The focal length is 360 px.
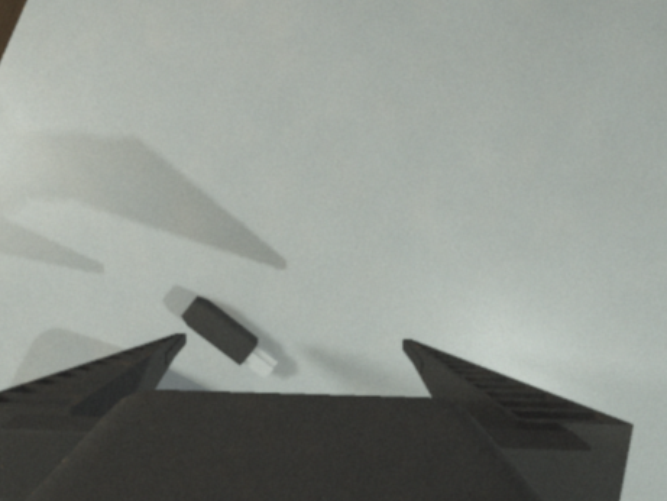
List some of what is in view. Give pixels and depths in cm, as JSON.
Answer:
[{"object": "plug", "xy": [227, 336], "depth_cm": 17.9}]

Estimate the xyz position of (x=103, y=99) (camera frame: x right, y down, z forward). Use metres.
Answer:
(-0.118, -0.077, 0.172)

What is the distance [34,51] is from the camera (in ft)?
0.54

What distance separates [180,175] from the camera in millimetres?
182

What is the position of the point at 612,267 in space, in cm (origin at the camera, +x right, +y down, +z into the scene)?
(15.9, 1.1, 22.9)

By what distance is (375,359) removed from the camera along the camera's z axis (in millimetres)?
209

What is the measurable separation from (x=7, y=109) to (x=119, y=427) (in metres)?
0.20

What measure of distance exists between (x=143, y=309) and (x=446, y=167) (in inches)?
7.18

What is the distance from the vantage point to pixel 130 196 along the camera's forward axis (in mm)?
178

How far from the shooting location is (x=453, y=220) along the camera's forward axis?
21.0cm

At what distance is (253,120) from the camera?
0.19 metres

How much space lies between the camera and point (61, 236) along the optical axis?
17.3 cm

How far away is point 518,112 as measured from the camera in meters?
0.21

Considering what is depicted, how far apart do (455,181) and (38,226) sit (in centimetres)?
22.4
